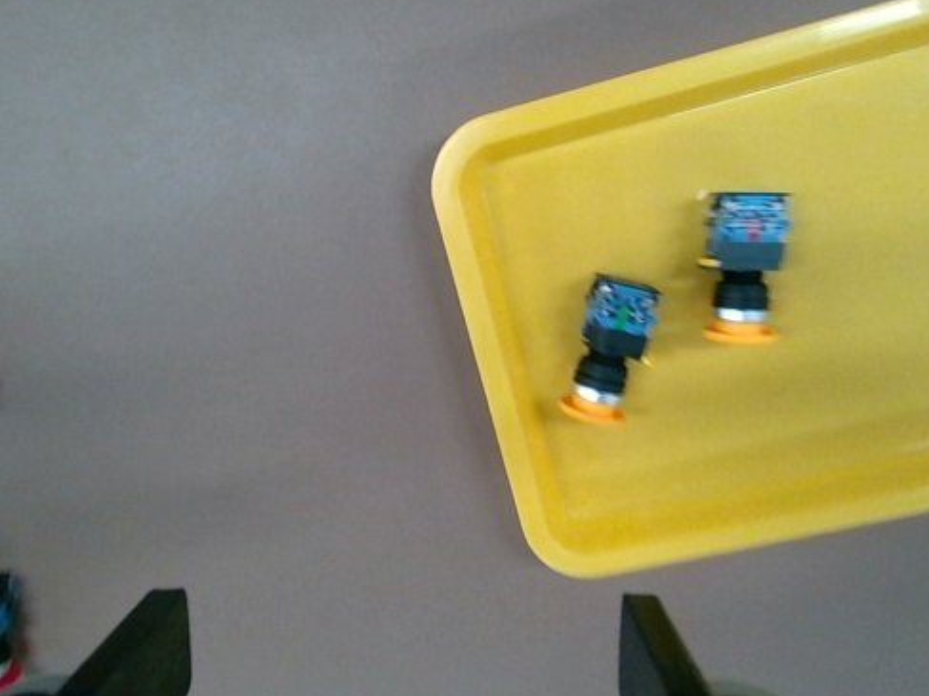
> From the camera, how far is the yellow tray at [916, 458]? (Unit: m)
0.42
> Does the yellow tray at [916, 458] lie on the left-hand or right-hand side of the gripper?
right
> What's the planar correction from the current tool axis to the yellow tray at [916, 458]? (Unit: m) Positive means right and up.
[0.27, -0.04]
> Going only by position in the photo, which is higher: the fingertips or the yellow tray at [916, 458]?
the yellow tray at [916, 458]
